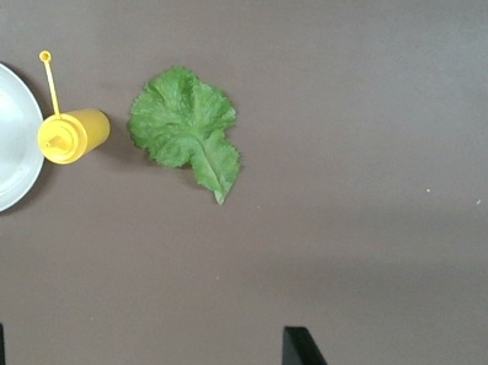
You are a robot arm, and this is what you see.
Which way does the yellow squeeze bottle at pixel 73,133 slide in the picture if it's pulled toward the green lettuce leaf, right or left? Right.
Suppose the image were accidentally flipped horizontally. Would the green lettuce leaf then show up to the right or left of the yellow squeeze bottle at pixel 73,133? Left.
